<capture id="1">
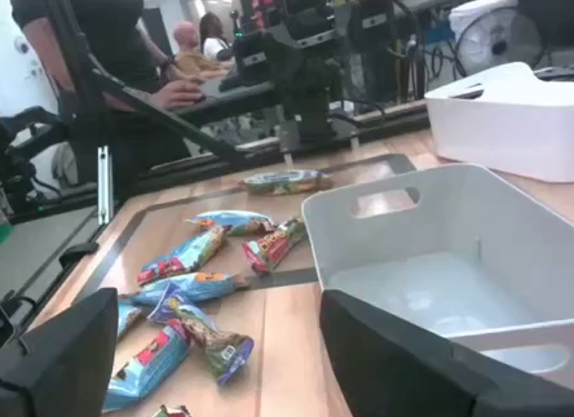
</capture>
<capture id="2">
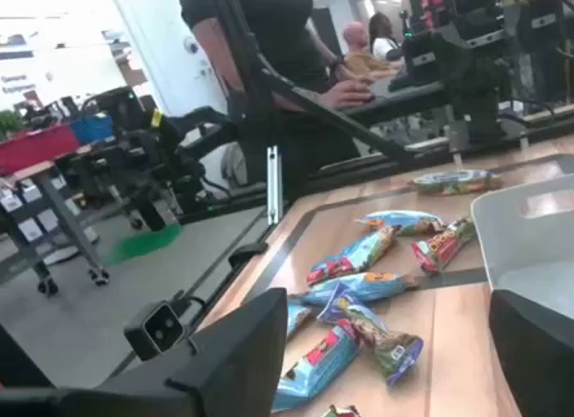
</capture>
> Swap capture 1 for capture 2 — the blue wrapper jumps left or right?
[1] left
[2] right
2
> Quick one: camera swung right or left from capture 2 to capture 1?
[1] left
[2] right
2
